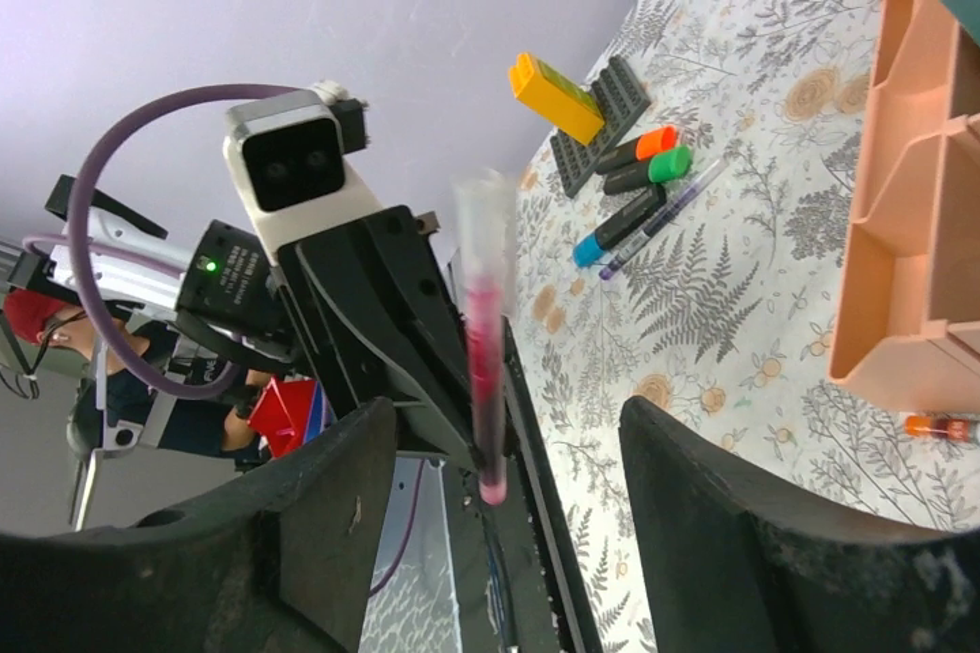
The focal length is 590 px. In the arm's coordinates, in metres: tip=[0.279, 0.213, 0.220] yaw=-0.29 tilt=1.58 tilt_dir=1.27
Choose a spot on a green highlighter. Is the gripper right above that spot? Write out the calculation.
Green highlighter: pixel (663, 169)
Going straight down, the gripper lands at: (938, 571)
Offset right in the picture ~ -0.057 m
Offset up in the picture ~ 0.342 m
Picture right, in the arm's axes = (cos(yaw), sin(yaw)) = (cos(-0.29), sin(-0.29)) = (0.958, -0.286)
Picture up, in the arm's axes = (-sin(yaw), cos(yaw)) = (0.286, 0.958)
Move = offset right * picture right + offset up * picture up = -0.057 * (0.958, -0.286) + 0.342 * (0.286, 0.958) = (0.043, 0.344) m
New position = tip + move = (0.279, 0.213) + (0.043, 0.344) = (0.322, 0.557) m
Length of the move = sqrt(0.043**2 + 0.344**2) = 0.347 m
Lined up (within 0.02 m)? 0.347 >= 0.02, so no
